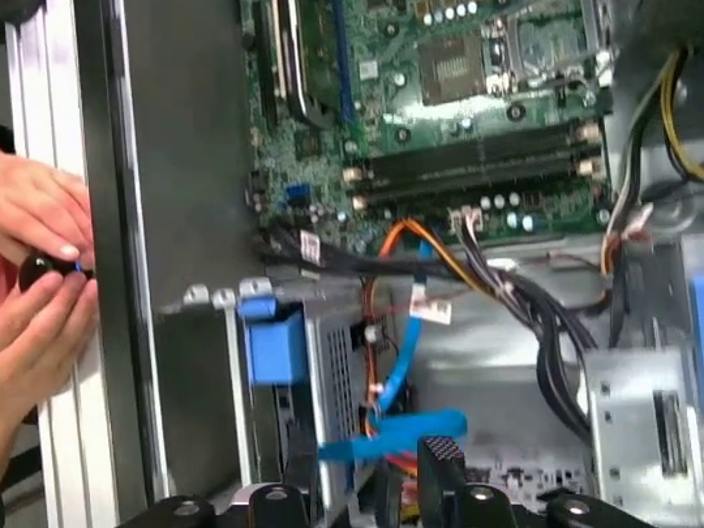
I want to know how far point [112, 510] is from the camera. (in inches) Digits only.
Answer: 19.1
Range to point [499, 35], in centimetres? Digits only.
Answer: 33.3
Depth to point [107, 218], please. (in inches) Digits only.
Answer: 9.9
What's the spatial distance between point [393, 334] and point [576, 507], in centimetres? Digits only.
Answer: 24.3
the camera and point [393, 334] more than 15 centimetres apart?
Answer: Yes.
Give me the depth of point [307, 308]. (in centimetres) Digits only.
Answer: 24.9
